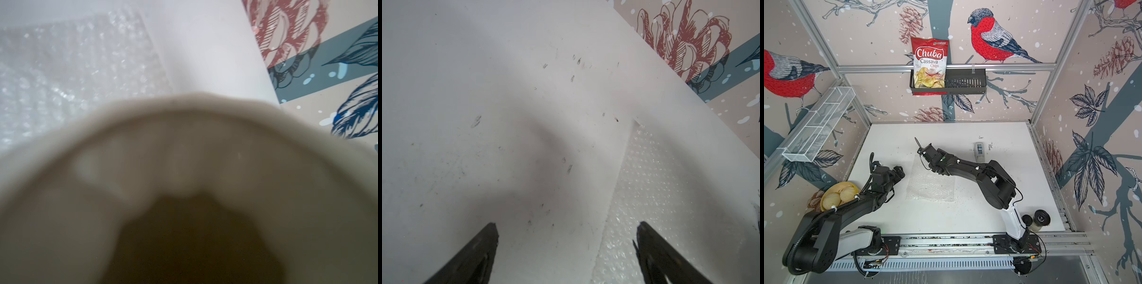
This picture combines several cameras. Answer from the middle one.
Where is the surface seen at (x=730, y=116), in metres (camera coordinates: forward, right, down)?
(0.476, 0.463, -0.070)

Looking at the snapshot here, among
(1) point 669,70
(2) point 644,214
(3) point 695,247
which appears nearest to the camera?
(2) point 644,214

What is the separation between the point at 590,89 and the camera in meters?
0.226

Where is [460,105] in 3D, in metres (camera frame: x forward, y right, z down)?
(0.137, -0.098, -0.030)

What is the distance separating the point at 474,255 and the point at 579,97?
0.181m

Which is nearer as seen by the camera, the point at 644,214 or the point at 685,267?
the point at 685,267

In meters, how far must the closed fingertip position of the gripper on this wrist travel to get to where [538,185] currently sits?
0.060

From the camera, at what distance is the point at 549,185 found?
153mm

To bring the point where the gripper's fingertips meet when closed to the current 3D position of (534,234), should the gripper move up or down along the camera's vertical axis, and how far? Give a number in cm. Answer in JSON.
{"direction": "down", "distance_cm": 2.3}

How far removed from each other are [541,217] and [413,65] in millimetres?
163

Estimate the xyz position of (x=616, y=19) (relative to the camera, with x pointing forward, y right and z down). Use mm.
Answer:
(338, 96, -244)

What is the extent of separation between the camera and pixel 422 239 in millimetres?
100

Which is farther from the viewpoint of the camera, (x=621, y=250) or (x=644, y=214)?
(x=644, y=214)

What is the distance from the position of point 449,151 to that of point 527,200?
72 millimetres

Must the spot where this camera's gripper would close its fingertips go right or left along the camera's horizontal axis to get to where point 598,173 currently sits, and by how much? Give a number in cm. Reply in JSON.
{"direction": "right", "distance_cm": 3.4}

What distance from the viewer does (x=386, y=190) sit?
99 millimetres

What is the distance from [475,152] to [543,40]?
16.5cm

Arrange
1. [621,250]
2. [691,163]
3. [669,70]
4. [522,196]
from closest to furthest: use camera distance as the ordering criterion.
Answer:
[522,196]
[621,250]
[691,163]
[669,70]

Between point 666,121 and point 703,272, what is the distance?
21.4cm

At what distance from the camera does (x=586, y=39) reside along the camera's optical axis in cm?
26.2

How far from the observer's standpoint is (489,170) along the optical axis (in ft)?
0.431

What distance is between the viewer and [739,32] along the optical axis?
349 mm

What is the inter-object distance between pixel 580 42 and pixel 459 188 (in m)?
0.247

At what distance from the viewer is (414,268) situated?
0.312ft

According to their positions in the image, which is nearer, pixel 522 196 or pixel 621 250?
pixel 522 196

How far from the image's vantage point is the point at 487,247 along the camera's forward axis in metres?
0.082

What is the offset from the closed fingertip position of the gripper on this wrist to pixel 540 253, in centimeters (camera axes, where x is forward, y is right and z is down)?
(3.5, -2.2, 3.7)
